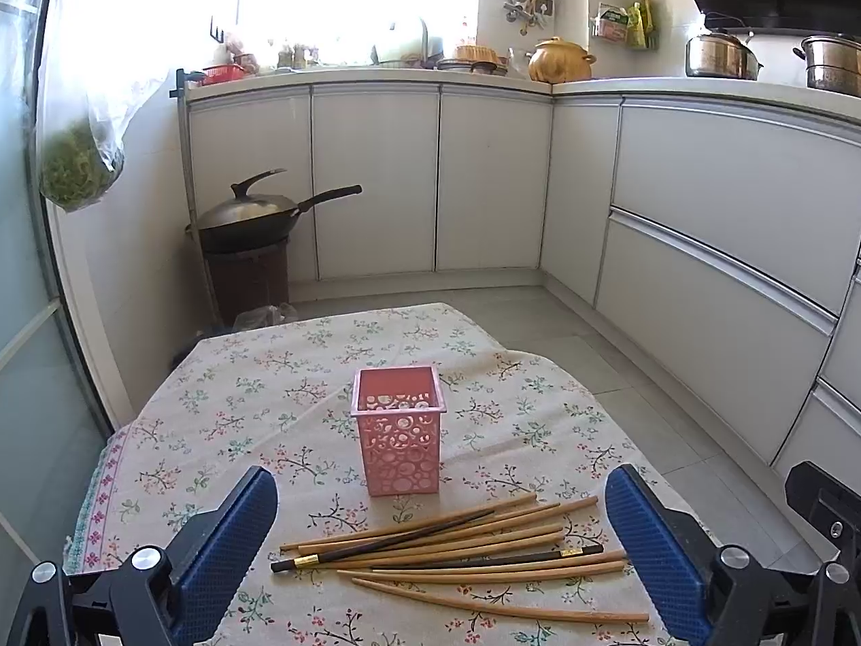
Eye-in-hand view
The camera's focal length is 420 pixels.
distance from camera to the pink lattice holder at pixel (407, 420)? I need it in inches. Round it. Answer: approx. 13 in
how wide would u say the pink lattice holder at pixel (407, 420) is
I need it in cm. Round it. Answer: approx. 7 cm
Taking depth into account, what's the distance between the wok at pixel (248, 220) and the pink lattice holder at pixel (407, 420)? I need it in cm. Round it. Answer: approx. 82 cm
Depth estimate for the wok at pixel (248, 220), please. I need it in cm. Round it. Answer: approx. 91 cm
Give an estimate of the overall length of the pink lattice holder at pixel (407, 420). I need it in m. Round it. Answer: approx. 0.12 m
